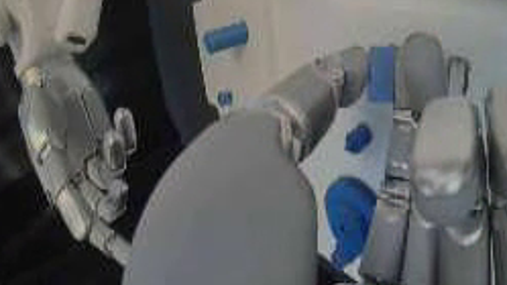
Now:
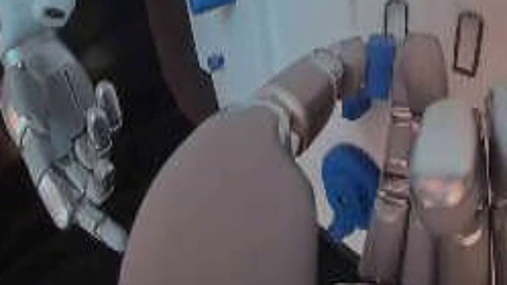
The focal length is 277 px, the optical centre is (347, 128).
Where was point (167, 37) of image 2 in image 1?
[176, 72]
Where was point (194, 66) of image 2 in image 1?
[202, 101]
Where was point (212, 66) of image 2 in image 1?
[221, 102]
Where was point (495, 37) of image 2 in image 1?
[479, 79]
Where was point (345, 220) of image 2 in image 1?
[346, 248]
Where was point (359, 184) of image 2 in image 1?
[360, 214]
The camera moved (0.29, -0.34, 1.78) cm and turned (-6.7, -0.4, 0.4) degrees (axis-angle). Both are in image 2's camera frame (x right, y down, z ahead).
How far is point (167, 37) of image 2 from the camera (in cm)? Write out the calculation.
In image 1: (176, 72)
Lens distortion: too large to triangulate
Estimated depth ≈ 35.4 cm
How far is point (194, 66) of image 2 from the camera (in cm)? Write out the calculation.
In image 1: (202, 101)
Lens distortion: too large to triangulate
Estimated depth ≈ 31.5 cm
